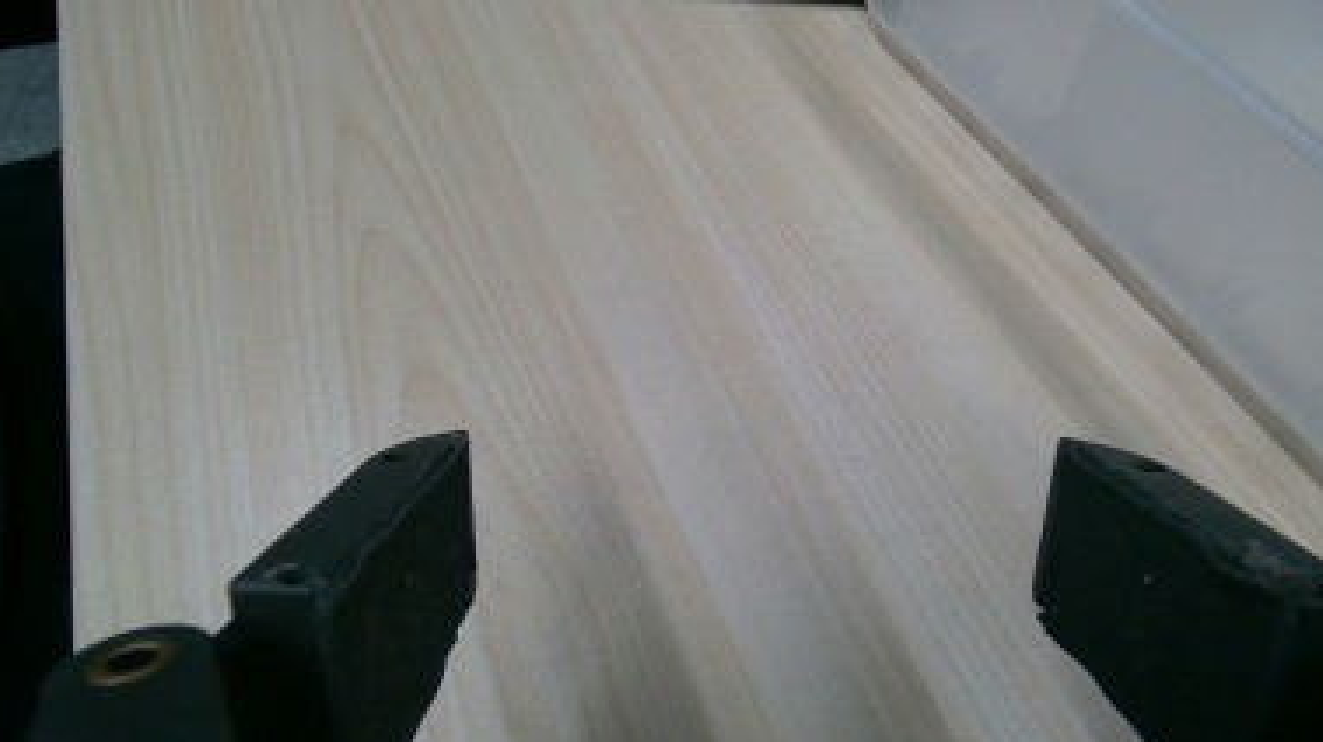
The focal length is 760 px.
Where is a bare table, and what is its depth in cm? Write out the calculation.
Location: (642, 351)
Opposite edges: (71, 420), (1251, 420)
Size in the image = 1251 − 71 = 1180 px
Physical size ≈ 23.7 cm
Distance = focal length × physical size ÷ size in the image = 760 × 23.7 ÷ 1180 = 15.3 cm
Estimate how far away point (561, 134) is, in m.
0.192
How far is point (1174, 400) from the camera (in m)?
0.149
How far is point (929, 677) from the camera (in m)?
0.125
